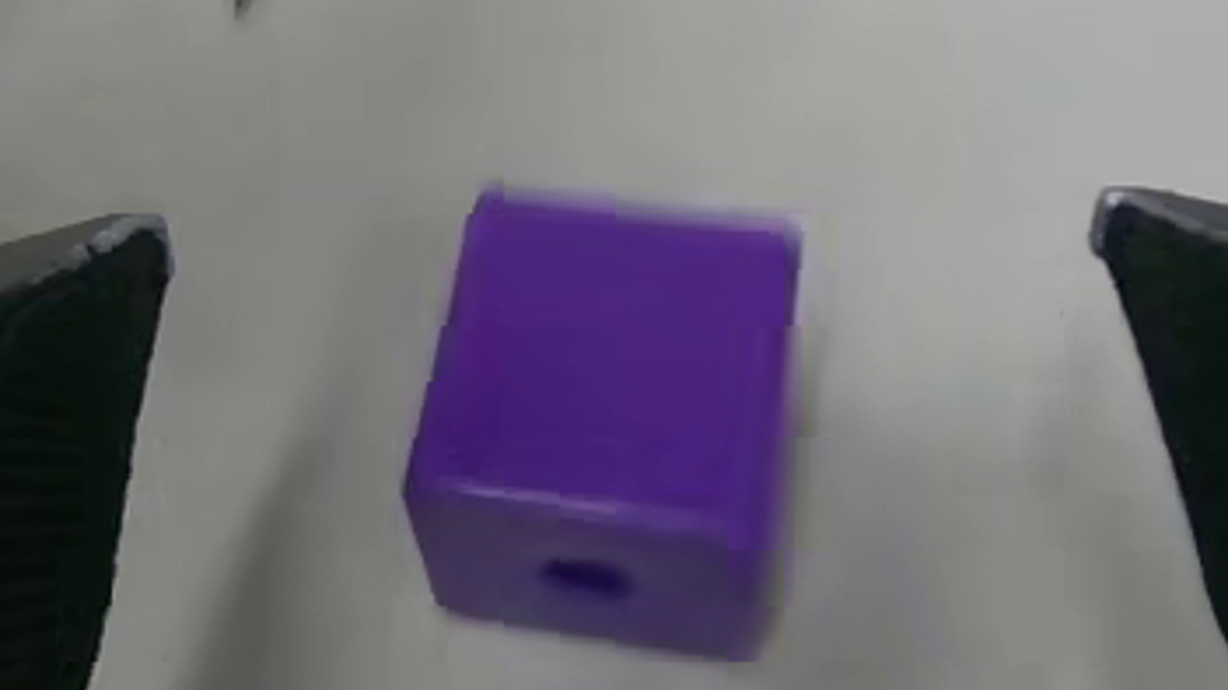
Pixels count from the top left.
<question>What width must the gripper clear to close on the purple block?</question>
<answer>About 2.8 centimetres.</answer>
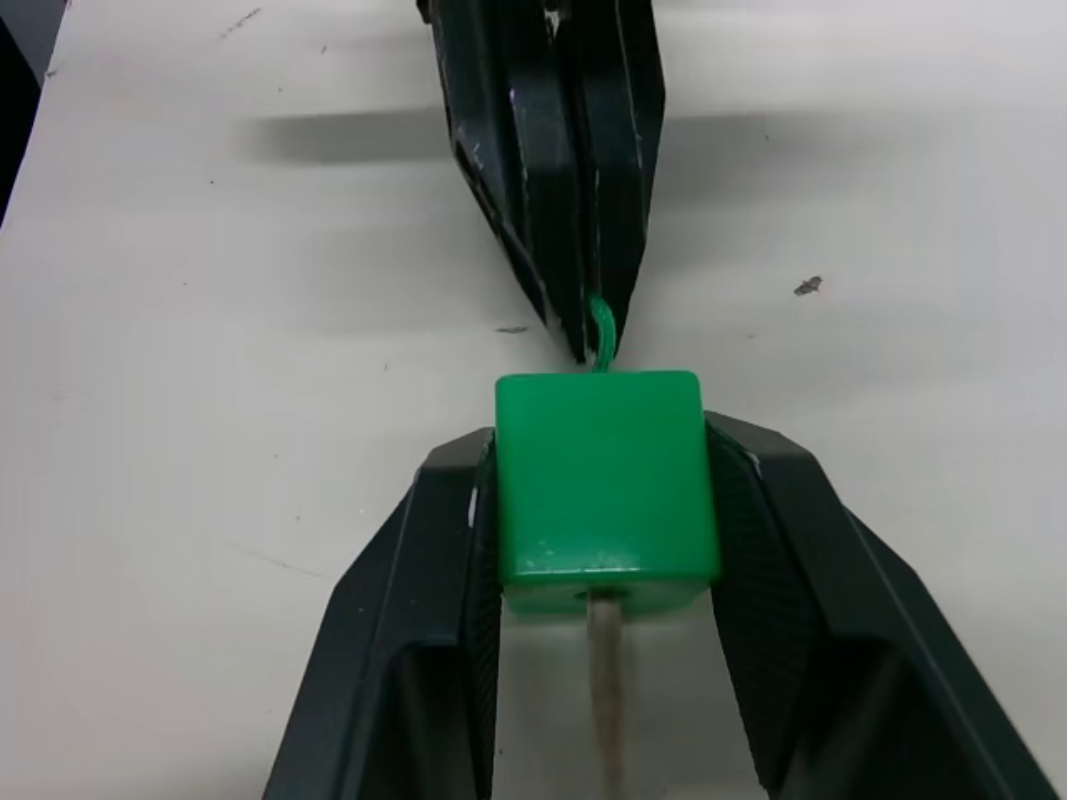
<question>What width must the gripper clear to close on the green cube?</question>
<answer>About 2.7 centimetres.</answer>
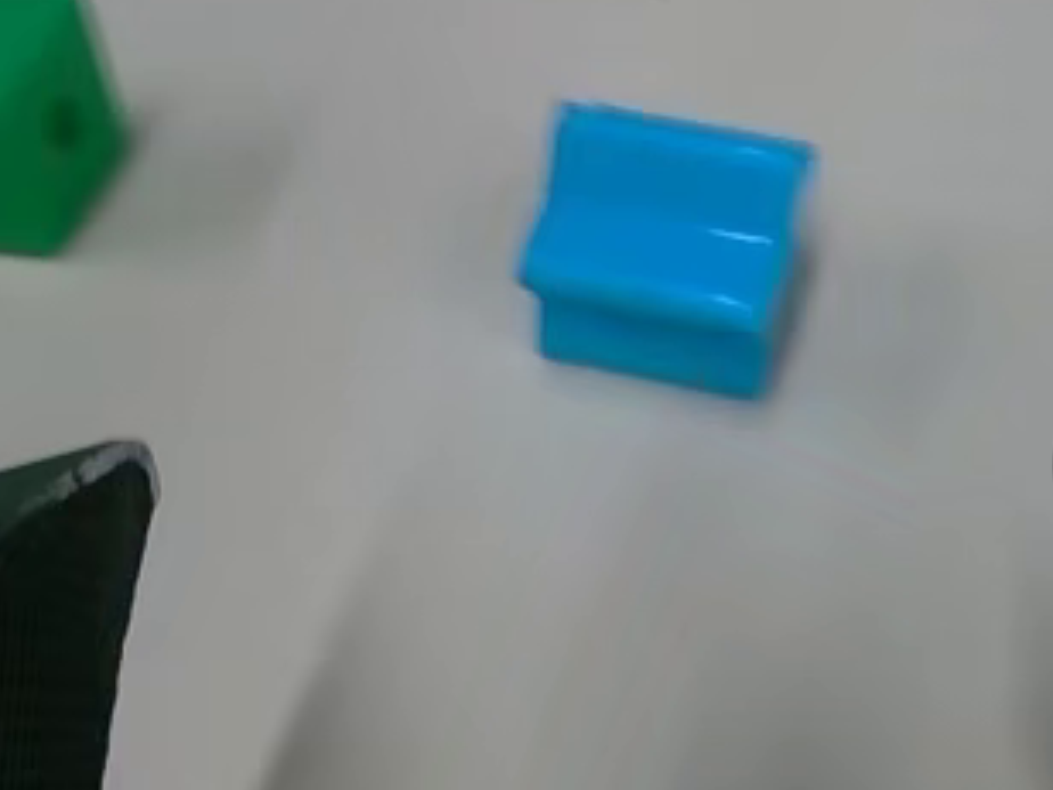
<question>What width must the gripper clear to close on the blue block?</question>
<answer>About 3.2 centimetres.</answer>
